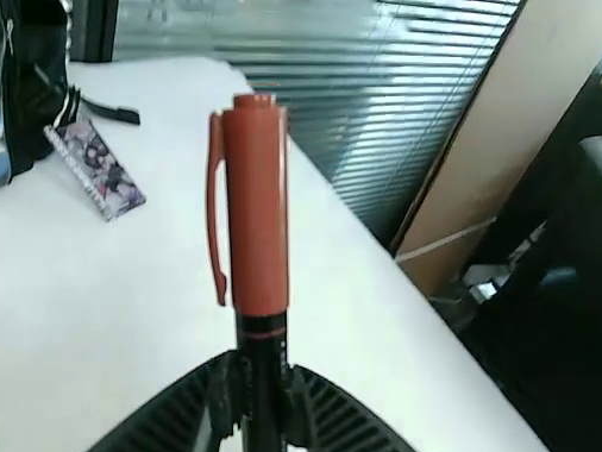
Estimate the actual length of the card at [94, 167]. Answer in a sentence. The longest side of the card at [94, 167] is approximately 10.0 centimetres.
Determine whether the bag at [20, 71] or the card at [94, 167] is closer to the camera. Answer in a sentence. Measured from the camera, the closer of the bag at [20, 71] and the card at [94, 167] is the bag.
distance the card at [94, 167] and the bag at [20, 71]
Answer in a sentence. A string stretched from the card at [94, 167] to the bag at [20, 71] would measure 10.7 centimetres.
